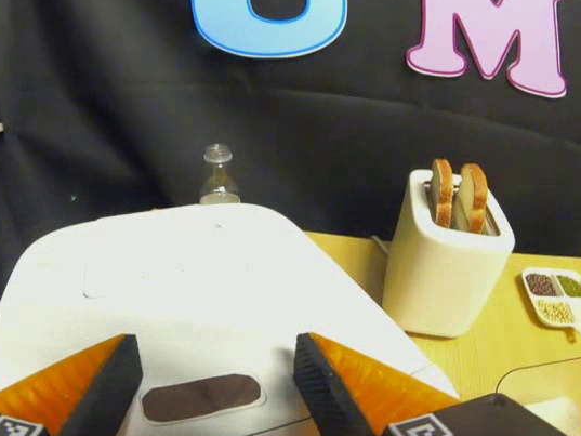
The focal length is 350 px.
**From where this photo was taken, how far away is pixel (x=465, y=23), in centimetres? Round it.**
46

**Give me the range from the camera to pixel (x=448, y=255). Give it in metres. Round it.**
0.34

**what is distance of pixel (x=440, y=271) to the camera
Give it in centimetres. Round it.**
35

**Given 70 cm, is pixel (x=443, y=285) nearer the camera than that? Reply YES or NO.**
YES

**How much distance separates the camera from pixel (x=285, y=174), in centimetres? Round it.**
64

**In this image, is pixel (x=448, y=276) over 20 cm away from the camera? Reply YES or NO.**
YES

